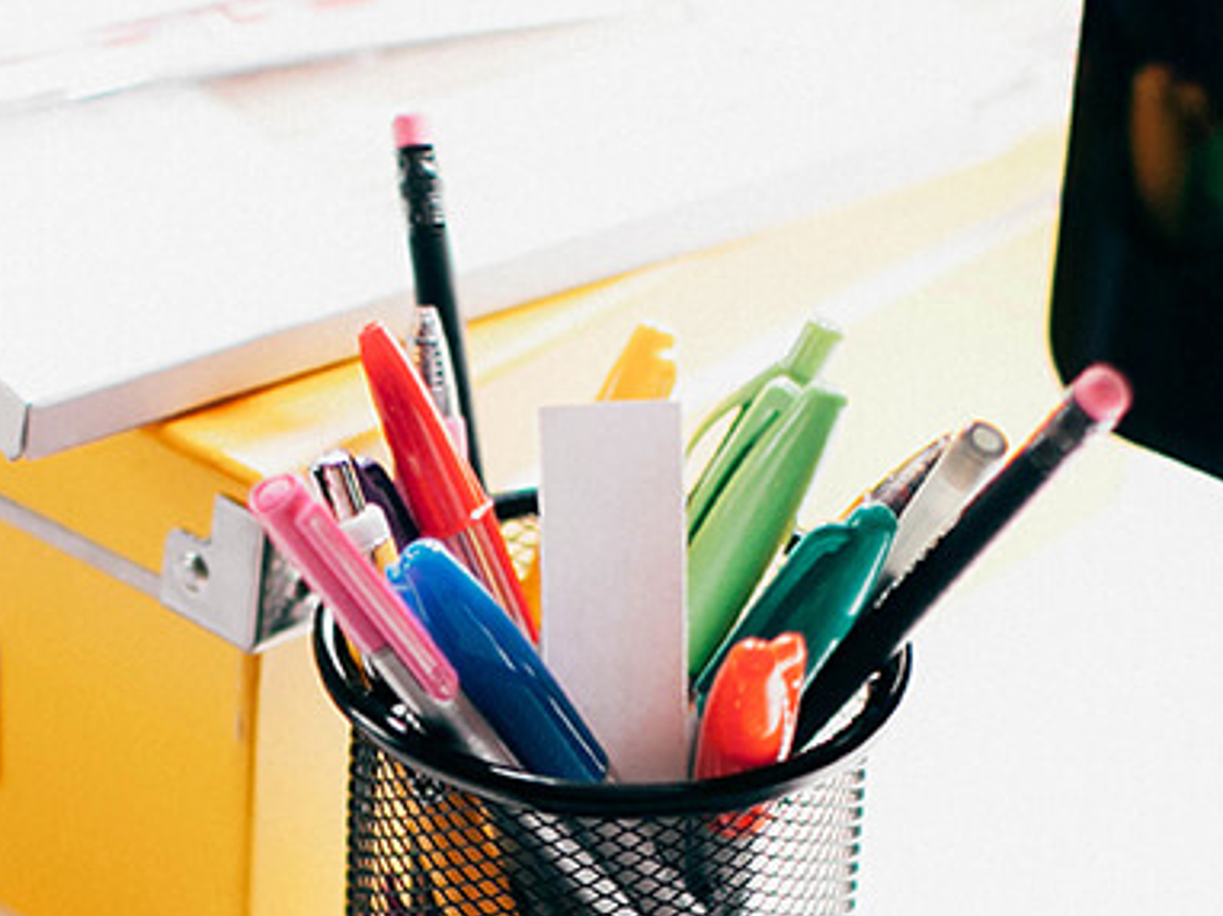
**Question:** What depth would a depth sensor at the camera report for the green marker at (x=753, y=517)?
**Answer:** 23.3 inches

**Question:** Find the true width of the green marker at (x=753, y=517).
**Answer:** 0.5 inches

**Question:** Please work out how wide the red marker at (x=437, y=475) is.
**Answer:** 0.4 inches

